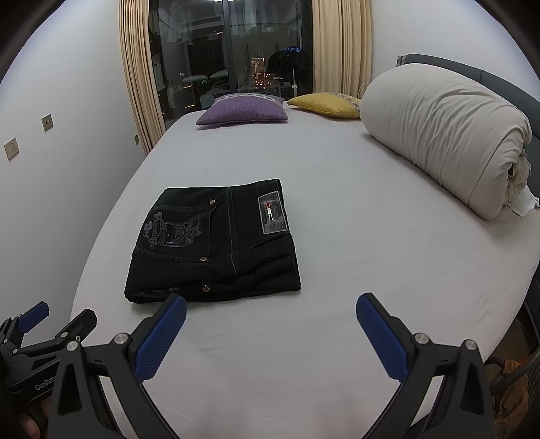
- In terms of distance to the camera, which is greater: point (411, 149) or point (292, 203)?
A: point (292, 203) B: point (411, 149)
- B: point (411, 149)
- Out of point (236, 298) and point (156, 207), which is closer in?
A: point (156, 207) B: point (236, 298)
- B: point (236, 298)
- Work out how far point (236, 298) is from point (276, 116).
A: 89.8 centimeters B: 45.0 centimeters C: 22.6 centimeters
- A: 89.8 centimeters
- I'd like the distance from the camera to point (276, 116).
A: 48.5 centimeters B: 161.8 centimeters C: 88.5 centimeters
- C: 88.5 centimeters
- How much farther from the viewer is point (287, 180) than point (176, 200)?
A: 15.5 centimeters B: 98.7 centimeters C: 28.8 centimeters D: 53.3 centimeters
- A: 15.5 centimeters
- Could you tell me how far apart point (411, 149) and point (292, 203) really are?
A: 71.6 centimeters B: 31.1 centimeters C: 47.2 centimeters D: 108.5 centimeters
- C: 47.2 centimeters
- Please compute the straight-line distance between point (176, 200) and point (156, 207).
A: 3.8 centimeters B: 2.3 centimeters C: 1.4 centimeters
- A: 3.8 centimeters
